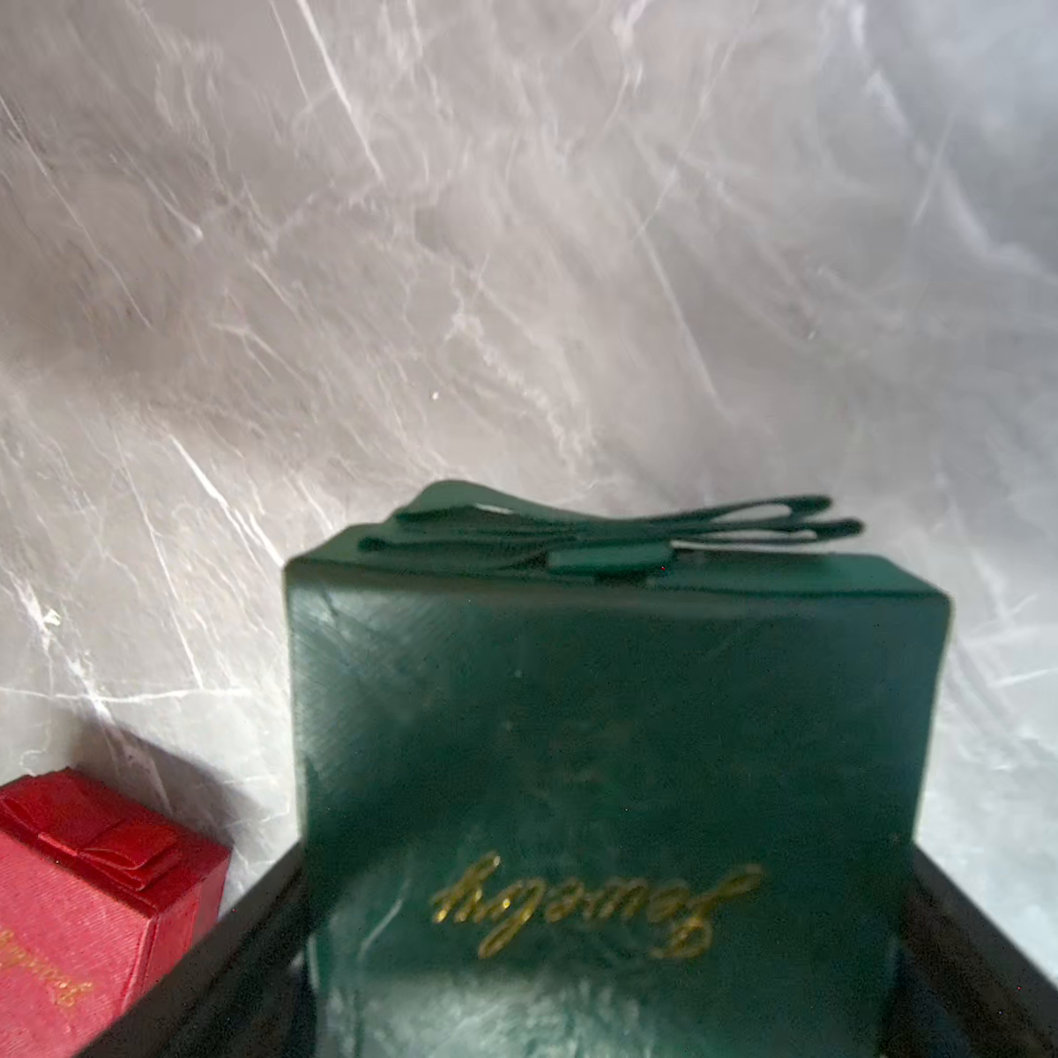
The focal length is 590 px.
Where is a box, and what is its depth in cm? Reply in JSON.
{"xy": [615, 714], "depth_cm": 7.4}
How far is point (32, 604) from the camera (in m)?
0.234
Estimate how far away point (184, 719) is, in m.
0.225
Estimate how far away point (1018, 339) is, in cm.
15.6
